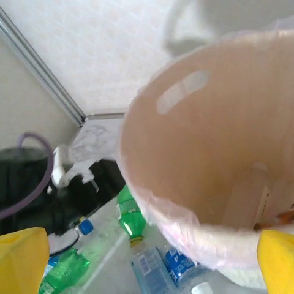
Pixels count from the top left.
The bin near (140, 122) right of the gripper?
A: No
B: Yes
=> A
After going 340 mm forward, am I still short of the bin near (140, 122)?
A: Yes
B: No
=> B
